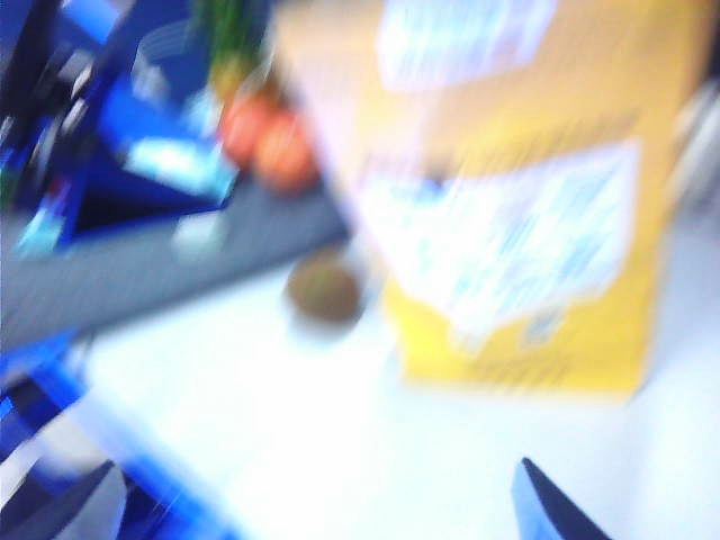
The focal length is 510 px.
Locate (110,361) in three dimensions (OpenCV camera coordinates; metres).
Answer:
(-0.227, 0.083, 0.457)

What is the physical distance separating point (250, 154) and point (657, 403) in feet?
1.55

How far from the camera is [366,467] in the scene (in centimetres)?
33.7

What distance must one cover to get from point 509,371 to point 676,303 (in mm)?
160

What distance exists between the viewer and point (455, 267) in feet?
0.85

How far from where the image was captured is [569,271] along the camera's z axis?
0.830ft

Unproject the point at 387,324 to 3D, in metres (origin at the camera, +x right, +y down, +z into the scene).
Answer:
(0.018, 0.047, 0.427)

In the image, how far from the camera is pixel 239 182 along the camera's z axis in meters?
0.61

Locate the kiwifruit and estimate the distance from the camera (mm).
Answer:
[324,288], 414 mm

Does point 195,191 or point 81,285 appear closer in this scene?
point 195,191

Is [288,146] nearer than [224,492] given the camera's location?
No

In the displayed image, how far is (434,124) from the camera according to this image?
0.20 m

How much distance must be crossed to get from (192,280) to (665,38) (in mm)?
418

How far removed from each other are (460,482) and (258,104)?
479 millimetres

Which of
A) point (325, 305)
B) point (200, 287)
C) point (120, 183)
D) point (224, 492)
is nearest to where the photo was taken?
point (120, 183)

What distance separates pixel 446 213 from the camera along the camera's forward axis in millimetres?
230

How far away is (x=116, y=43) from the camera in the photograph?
31.8cm

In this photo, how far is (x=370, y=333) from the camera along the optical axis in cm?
42.3
